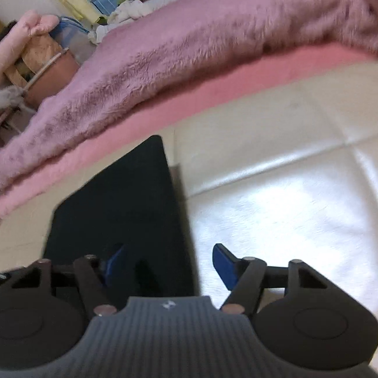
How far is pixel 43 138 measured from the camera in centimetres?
43.7

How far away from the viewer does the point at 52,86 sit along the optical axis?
150.5 cm

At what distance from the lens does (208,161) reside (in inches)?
9.76

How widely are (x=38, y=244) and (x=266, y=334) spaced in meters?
0.438

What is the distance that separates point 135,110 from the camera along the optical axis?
1.262 ft

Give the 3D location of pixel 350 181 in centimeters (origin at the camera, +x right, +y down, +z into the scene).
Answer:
(14.4, -0.8, 15.4)

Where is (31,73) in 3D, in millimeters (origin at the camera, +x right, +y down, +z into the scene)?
(-1357, -1045, 1346)

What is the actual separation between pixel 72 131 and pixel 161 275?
0.401 metres

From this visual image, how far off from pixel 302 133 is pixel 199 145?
4.98 inches

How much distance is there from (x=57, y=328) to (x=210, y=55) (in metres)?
0.377

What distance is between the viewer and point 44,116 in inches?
17.28

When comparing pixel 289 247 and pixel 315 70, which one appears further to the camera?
pixel 315 70

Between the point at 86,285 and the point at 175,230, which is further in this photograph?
the point at 175,230

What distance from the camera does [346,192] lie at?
152 mm

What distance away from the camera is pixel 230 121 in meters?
0.273

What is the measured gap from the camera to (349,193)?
15.0cm

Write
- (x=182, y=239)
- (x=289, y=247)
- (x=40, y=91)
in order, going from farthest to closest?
(x=40, y=91) > (x=182, y=239) > (x=289, y=247)

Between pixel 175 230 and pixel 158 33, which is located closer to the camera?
pixel 175 230

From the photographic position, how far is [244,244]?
6.93 inches

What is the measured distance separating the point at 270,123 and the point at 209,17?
25.4 centimetres

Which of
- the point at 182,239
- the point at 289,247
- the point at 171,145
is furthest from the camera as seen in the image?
the point at 171,145

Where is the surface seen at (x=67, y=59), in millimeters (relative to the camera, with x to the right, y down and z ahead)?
(-1084, -1223, 1534)

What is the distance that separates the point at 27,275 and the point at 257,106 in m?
0.293
